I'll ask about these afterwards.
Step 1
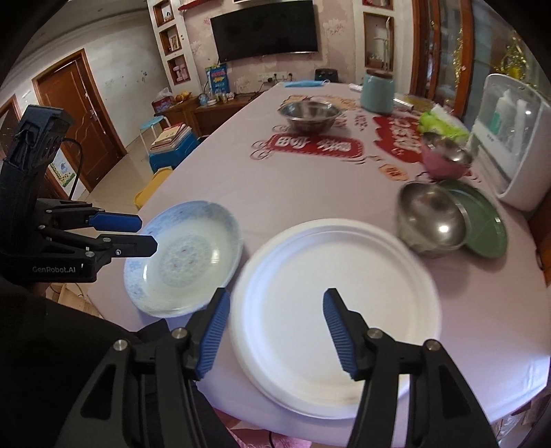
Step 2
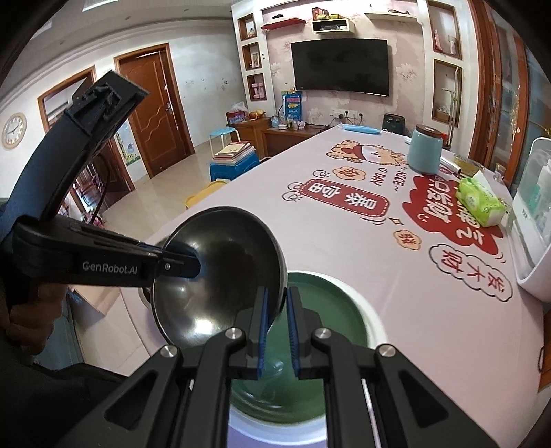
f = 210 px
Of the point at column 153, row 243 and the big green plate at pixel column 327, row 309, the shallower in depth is the big green plate at pixel column 327, row 309.
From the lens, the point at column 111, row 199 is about 98.9 in away.
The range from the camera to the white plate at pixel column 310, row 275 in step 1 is 9.3 in.
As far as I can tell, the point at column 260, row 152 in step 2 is 98.3 in from the camera.
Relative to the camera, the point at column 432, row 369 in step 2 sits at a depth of 6.7 in.
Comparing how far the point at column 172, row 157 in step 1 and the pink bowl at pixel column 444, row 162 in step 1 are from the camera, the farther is the point at column 172, row 157 in step 1.
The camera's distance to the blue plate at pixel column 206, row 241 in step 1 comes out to 11.4 in.
